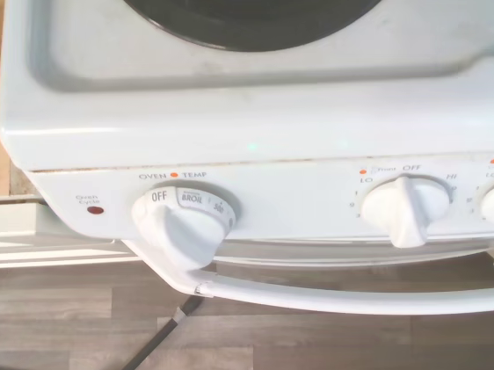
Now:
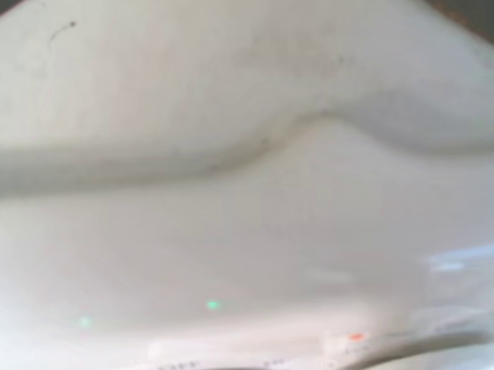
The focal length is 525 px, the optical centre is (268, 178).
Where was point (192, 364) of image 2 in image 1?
[417, 166]
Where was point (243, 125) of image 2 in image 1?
[450, 60]
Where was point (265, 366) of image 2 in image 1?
[447, 178]
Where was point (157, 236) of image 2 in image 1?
[420, 97]
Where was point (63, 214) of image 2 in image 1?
[387, 88]
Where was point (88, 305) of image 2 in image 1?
[392, 122]
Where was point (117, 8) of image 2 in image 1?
[401, 14]
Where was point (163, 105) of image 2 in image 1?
[418, 51]
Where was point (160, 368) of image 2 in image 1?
[403, 167]
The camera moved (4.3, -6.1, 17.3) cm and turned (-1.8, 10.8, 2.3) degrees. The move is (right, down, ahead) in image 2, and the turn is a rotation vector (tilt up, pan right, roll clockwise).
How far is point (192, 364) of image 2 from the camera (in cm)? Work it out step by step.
Match in image 1: (417, 166)
Lens distortion: small
Without the rotation = (417, 166) rotated by (1.8, -10.8, -2.3) degrees = (314, 146)
Parallax in y = 146 − 364 = -218 px
Pixels from centre = 146 − 178 = -32 px
Depth = (focal length × move down − pixels from centre × move ahead) ÷ parallax = (525 × (-6.1) − (-32) × 17.3) ÷ (-218) = (-3202.5 − (-553.6)) ÷ (-218) = -2648.9 ÷ (-218) = 12.2 cm
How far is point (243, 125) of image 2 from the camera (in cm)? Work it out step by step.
Match in image 1: (450, 60)
Lens distortion: small
Without the rotation = (450, 60) rotated by (1.8, -10.8, -2.3) degrees = (341, 43)
Parallax in x = 341 − 243 = 98 px
Pixels from centre = 341 − 268 = 73 px
Depth = (focal length × move right − pixels from centre × move ahead) ÷ parallax = (525 × 4.3 − 73 × 17.3) ÷ 98 = (2257.5 − 1262.9) ÷ 98 = 994.6 ÷ 98 = 10.1 cm
